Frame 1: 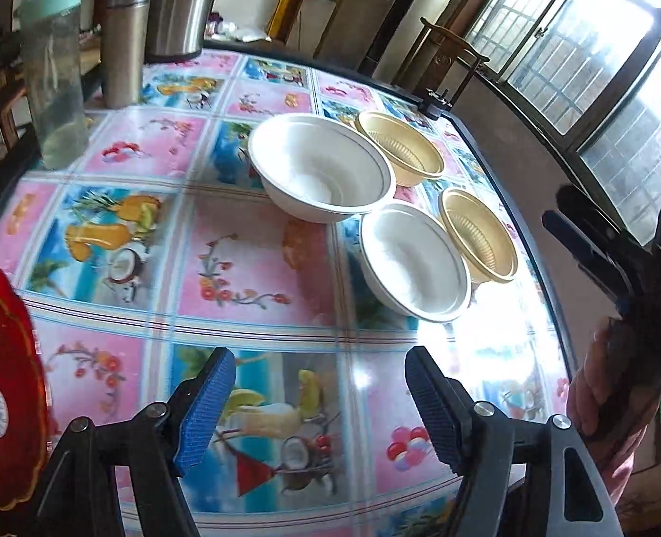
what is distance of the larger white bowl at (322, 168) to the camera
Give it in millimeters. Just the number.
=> 326
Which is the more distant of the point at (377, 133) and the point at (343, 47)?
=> point at (343, 47)
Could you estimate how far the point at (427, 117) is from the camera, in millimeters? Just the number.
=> 610
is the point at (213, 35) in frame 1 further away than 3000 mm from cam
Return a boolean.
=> false
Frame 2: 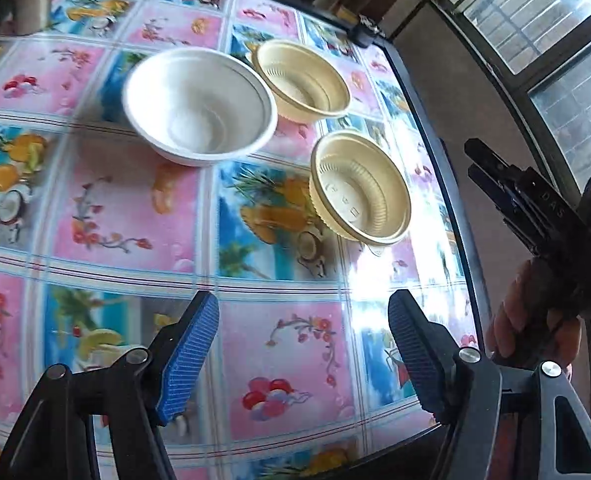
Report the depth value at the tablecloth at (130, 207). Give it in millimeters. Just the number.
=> 236
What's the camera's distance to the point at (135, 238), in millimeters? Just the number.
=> 230
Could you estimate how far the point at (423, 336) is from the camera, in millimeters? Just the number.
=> 86
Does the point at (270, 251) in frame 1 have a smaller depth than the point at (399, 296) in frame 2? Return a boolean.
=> false
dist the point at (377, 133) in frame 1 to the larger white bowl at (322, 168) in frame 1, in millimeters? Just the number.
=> 148
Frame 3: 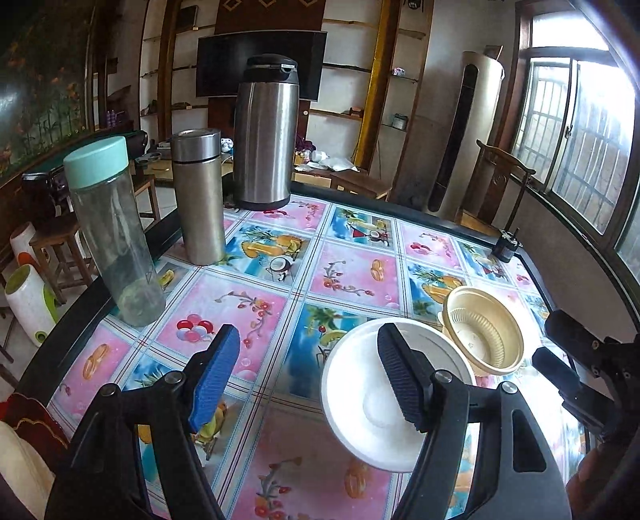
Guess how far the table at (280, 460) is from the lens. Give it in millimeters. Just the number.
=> 160
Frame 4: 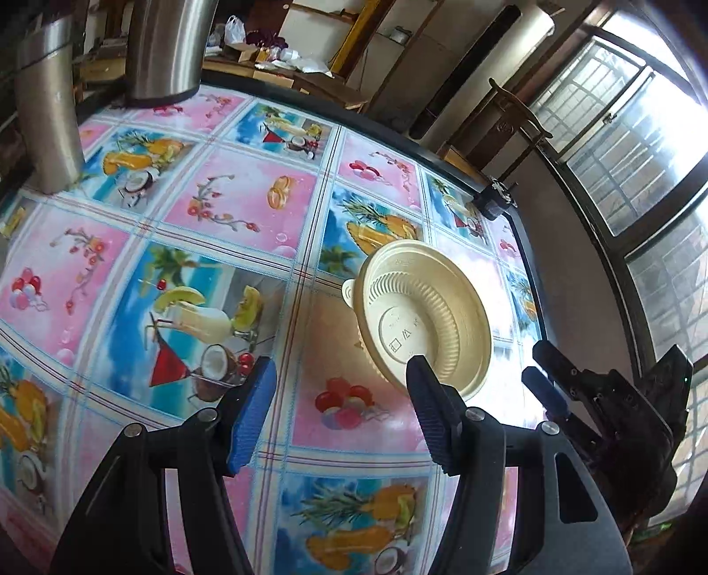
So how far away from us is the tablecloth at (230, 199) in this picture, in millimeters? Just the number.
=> 233
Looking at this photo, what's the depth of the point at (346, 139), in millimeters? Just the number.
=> 364
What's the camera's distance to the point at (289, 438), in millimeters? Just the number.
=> 164
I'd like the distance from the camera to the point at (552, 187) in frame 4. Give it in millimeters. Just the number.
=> 991
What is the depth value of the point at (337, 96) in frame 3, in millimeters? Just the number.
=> 1836
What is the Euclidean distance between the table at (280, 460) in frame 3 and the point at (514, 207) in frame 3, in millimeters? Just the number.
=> 1796
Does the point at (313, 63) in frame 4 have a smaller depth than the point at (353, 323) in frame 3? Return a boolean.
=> false
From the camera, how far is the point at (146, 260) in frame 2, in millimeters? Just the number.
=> 229
